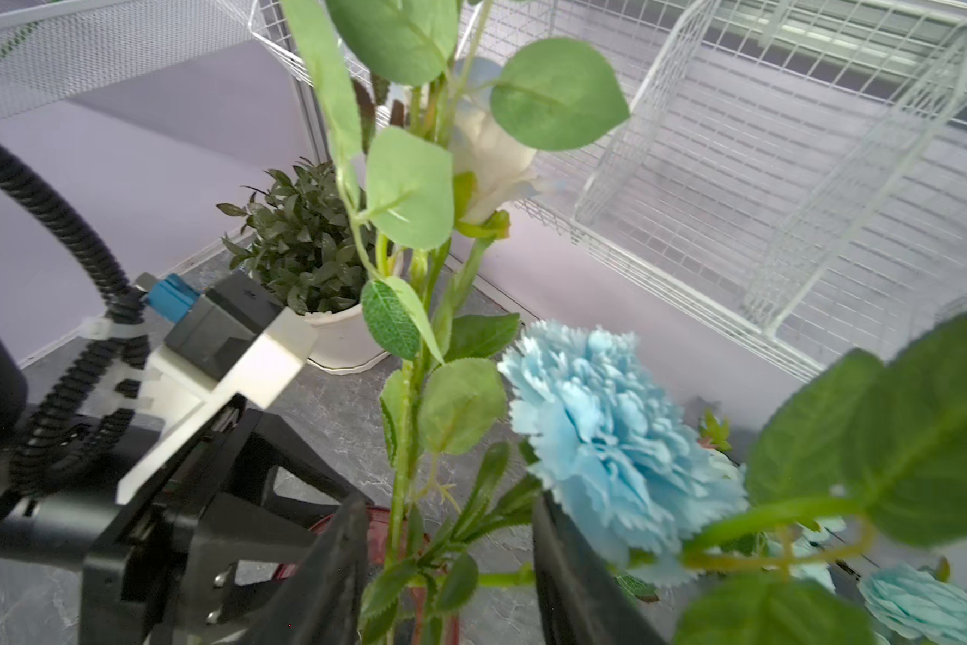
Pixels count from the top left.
### Splitting the picture with one vertical line so the blue flowers near (401, 444) and the fuller sky-blue bloom near (612, 444) land on different sides, which side gets the blue flowers near (401, 444): right or left?
left

### If columns are counted from the image's right edge, is the blue flowers near (401, 444)'s column number minus the fuller sky-blue bloom near (612, 444)'s positive or negative?
positive

### Dragging both straight at the camera, does the blue flowers near (401, 444) reach it after the fuller sky-blue bloom near (612, 444)?
yes

